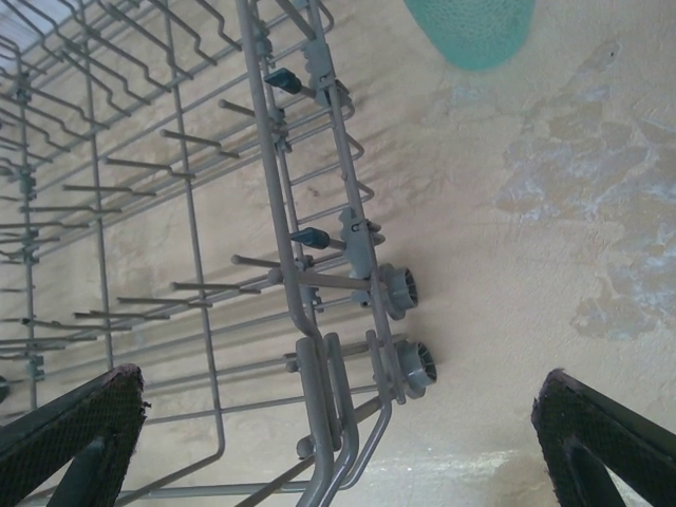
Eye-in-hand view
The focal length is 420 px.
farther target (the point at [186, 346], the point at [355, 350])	The point at [186, 346]
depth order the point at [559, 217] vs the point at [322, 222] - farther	The point at [322, 222]
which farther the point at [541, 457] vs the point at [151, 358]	The point at [151, 358]
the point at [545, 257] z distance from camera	0.24 meters
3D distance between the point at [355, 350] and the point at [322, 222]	0.10 meters
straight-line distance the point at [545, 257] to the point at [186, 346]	0.28 meters
